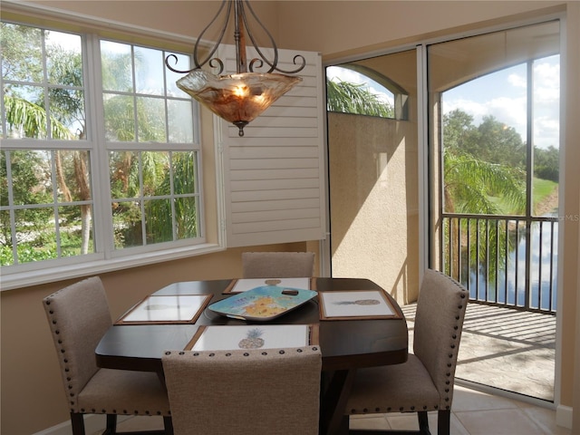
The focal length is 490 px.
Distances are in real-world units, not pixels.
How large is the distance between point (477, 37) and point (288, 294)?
1983 mm

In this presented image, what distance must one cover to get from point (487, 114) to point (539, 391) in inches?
66.6

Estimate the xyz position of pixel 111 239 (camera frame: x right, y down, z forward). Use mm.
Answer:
(-1075, 134, 2969)

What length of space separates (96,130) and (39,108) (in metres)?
0.32

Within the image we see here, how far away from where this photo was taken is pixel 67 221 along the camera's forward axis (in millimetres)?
2809

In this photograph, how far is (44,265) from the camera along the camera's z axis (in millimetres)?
2697

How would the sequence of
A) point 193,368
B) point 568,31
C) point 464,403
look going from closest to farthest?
1. point 193,368
2. point 568,31
3. point 464,403

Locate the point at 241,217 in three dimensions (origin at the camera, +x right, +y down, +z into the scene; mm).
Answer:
(-339, -3, 3436)

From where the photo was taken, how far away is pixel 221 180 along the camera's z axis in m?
3.38

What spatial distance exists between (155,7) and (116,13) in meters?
0.28

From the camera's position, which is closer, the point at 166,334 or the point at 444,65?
the point at 166,334

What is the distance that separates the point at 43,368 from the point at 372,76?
2.79 meters

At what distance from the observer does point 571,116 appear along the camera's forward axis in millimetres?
2520

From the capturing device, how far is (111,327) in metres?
1.95

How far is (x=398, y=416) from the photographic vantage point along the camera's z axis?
2902 millimetres

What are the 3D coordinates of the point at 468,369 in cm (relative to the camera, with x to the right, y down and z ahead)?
(119, 101, 327)

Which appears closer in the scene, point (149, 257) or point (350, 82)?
point (149, 257)

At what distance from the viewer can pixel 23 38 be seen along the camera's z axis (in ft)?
8.50

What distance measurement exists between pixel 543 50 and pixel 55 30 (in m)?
2.69

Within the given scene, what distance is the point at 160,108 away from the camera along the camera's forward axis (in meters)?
3.23

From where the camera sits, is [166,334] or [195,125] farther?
[195,125]

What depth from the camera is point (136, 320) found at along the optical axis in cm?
202

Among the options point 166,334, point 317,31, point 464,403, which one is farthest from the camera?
point 317,31
